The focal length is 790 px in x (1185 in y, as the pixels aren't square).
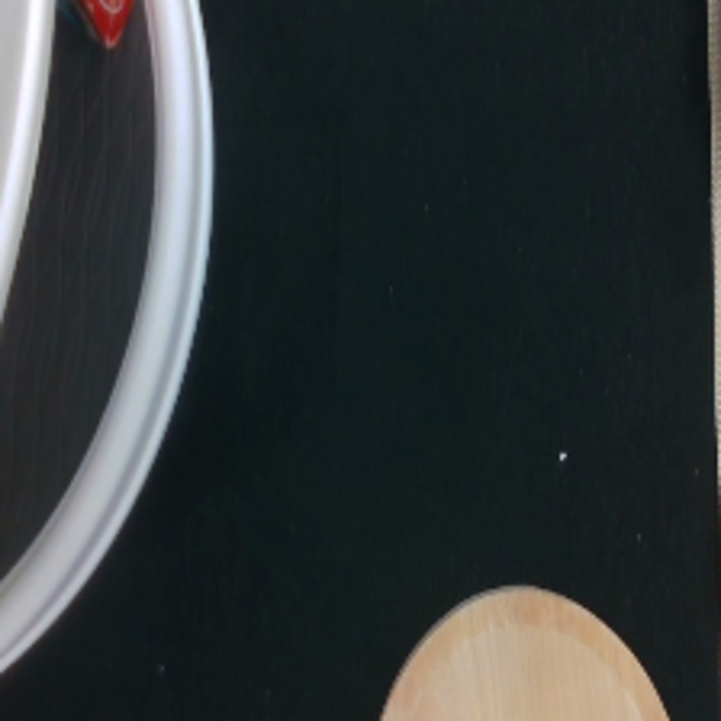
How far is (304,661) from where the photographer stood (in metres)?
0.310

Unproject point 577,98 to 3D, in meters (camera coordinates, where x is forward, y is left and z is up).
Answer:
(0.319, -0.083, 0.071)

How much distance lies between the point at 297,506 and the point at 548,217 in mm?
126

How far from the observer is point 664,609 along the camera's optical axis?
0.313 meters

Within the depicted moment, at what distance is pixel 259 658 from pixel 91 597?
0.067 meters

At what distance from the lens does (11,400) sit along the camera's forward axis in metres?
0.294

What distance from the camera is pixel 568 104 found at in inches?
12.57

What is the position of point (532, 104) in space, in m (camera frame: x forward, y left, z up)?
(0.318, -0.064, 0.069)

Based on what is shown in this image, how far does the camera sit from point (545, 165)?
0.318m

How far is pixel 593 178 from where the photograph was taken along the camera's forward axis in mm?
319

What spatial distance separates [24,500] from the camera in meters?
0.293

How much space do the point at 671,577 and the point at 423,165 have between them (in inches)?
5.74

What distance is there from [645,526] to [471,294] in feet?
0.301

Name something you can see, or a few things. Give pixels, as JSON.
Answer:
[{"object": "tan wooden disc", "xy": [526, 661]}]

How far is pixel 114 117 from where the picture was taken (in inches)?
11.73
